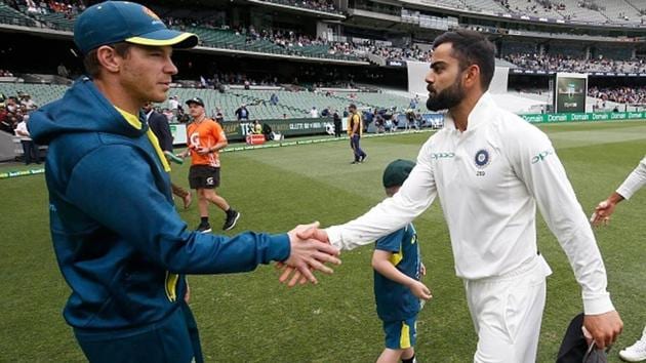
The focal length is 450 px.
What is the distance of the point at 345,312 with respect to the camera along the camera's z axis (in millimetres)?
4426

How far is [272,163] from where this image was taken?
15.8m

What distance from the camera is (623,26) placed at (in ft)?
228

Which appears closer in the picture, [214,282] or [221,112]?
[214,282]

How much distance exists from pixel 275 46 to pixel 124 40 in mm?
43518

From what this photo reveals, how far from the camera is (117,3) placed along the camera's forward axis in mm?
1735

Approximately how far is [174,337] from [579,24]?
79.9 meters

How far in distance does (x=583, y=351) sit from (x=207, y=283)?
13.2ft

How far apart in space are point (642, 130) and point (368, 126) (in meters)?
17.0

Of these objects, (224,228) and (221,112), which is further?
(221,112)

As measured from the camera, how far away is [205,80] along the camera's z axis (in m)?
39.7

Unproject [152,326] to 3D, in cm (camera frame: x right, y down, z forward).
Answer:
(-69, 59, 183)

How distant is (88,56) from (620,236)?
7401 millimetres

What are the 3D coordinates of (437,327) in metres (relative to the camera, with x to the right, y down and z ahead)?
(1.04, 1.33, 4.08)

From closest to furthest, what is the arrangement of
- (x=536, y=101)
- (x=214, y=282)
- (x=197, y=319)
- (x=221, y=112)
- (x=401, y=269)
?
(x=401, y=269), (x=197, y=319), (x=214, y=282), (x=221, y=112), (x=536, y=101)

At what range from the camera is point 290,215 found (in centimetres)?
821

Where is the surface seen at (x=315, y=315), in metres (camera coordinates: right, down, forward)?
(-0.07, 1.30, 4.37)

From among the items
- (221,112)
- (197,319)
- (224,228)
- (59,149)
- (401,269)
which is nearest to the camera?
(59,149)

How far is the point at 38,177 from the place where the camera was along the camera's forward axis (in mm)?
13414

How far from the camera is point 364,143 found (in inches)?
916

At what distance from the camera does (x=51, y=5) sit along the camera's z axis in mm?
32344

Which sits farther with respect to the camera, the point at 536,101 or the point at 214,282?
the point at 536,101

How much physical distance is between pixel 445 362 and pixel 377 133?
90.1ft
